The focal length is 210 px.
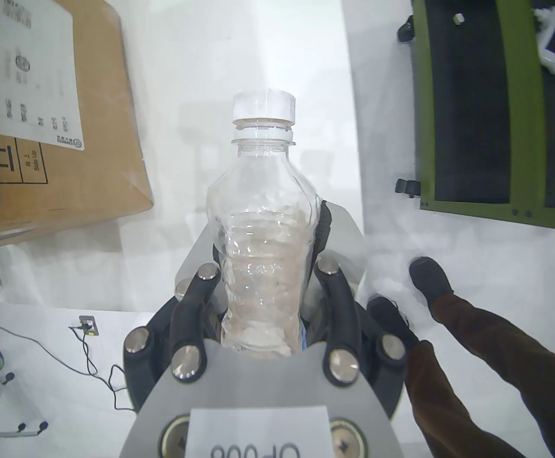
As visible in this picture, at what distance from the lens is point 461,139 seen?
56.8cm

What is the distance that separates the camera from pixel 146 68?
22.6cm

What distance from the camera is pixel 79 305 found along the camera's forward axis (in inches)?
11.59

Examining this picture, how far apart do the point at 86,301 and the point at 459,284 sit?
1.097 metres

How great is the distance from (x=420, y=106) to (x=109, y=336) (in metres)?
1.709

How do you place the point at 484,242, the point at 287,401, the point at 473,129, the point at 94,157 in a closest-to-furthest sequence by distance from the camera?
the point at 287,401 → the point at 94,157 → the point at 473,129 → the point at 484,242

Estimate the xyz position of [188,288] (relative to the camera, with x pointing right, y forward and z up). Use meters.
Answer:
(-0.032, 0.083, -0.027)

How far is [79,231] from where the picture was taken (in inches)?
10.91

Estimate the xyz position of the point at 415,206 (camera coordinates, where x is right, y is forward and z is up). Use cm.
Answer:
(53.5, 73.5, 4.7)

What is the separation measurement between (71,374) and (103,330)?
524 millimetres

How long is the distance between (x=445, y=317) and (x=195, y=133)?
0.862 m

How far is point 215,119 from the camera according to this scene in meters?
0.218

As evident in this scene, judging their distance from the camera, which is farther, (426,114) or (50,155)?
(426,114)

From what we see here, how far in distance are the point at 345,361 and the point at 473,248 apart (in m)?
0.994

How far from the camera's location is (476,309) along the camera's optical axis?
1.788ft

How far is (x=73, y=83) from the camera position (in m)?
0.165

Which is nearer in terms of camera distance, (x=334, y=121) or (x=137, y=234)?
(x=334, y=121)

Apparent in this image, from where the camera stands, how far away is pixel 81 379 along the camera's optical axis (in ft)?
3.836

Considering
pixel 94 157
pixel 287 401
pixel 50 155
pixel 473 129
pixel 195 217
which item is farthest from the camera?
pixel 473 129

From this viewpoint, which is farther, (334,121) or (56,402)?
(56,402)

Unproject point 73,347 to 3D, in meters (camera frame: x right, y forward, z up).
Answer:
(-1.149, 1.146, -0.761)

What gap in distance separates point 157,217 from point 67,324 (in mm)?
1491

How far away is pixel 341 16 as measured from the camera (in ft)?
0.596
